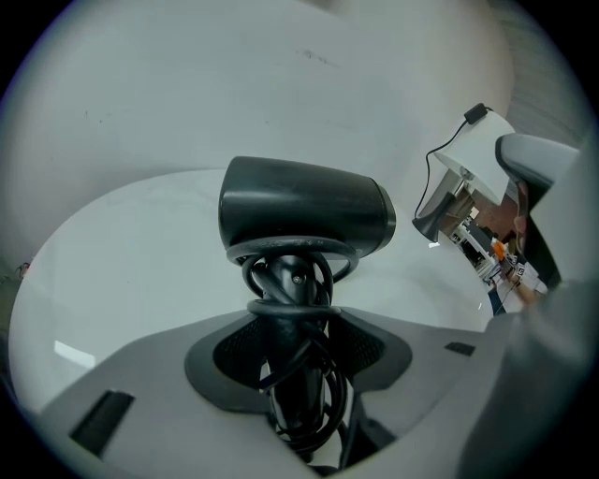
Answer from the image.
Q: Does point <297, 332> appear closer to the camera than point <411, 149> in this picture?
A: yes
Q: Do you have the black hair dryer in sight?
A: yes
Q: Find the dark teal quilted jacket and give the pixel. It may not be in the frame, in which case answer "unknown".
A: unknown
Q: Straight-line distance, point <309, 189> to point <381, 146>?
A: 51.8 centimetres
